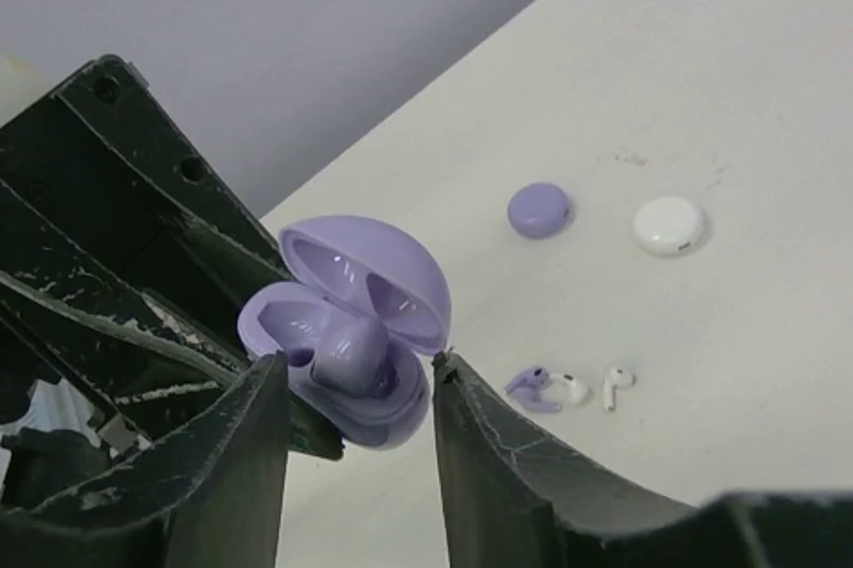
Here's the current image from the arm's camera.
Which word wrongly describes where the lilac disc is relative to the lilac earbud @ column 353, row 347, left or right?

left

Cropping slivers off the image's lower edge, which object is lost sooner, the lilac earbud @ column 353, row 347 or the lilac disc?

the lilac earbud

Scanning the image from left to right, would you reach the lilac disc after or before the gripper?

after

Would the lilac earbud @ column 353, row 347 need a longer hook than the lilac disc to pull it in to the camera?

no

